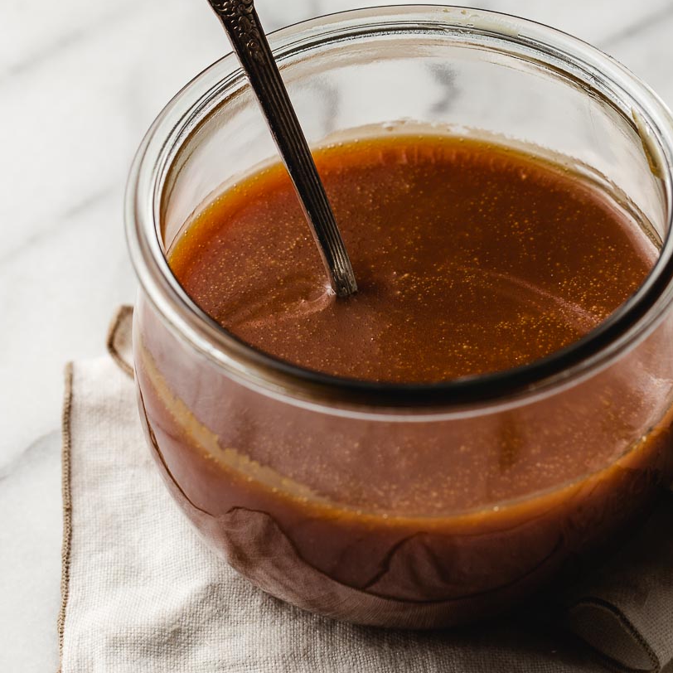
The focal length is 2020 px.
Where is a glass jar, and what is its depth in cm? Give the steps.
Pixel: (380, 436)
Endpoints: (365, 622), (480, 12)
Size in pixels = √((480 − 365)² + (622 − 12)²) = 621 px
Actual size ≈ 10.9 cm
Distance from the camera = focal length × actual size ÷ size in pixels = 2020 × 10.9 ÷ 621 = 35.5 cm
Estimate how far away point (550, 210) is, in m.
0.392
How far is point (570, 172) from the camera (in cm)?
40.5
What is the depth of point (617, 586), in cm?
38.5
